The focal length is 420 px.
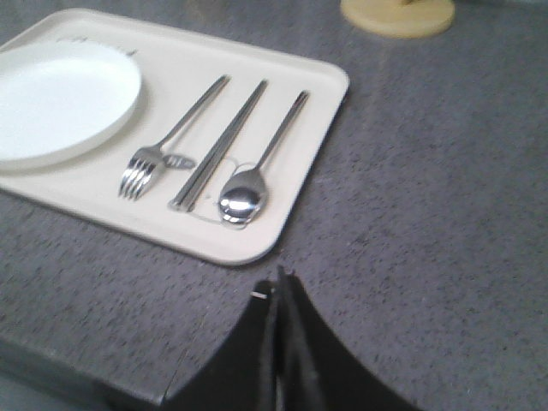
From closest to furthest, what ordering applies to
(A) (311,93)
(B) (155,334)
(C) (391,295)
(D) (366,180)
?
1. (B) (155,334)
2. (C) (391,295)
3. (D) (366,180)
4. (A) (311,93)

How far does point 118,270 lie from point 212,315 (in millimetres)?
77

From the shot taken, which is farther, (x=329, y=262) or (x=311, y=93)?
(x=311, y=93)

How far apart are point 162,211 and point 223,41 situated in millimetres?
248

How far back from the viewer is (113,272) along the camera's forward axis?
29.6 centimetres

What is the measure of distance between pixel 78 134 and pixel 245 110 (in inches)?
6.17

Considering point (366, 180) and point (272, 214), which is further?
point (366, 180)

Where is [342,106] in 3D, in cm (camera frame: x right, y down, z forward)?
(7.2, -9.1, 43.2)

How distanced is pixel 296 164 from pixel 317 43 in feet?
0.721

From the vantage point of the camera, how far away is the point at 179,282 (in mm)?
293

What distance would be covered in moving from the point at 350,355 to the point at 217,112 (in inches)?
14.45

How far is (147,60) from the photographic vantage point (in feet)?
1.573

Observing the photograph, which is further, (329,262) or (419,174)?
(419,174)

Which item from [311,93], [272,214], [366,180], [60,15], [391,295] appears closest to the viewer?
[391,295]

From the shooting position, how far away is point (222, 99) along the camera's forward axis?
434mm

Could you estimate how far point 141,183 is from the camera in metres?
0.350

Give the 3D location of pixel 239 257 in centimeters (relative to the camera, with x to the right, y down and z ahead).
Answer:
(-2.2, 4.3, 29.1)

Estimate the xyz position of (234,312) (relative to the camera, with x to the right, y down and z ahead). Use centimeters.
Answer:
(-2.4, 7.7, 27.8)

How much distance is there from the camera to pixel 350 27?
0.547 m

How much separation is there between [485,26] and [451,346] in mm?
461

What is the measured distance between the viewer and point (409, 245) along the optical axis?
31.6 cm

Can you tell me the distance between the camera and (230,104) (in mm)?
429

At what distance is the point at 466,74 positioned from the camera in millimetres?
479
